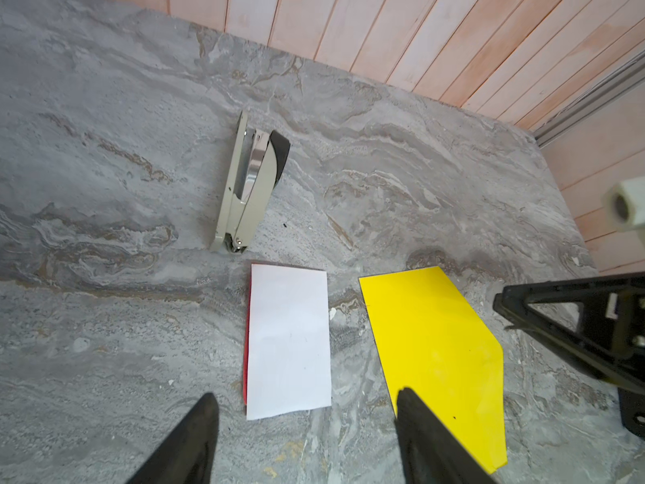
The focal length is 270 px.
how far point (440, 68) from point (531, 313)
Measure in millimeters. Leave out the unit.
476

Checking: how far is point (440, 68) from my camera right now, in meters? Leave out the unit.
0.520

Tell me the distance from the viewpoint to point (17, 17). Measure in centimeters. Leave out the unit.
26.3

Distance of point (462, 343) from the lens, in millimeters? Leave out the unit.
350

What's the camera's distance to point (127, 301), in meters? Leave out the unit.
0.215

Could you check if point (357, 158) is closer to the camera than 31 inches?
yes

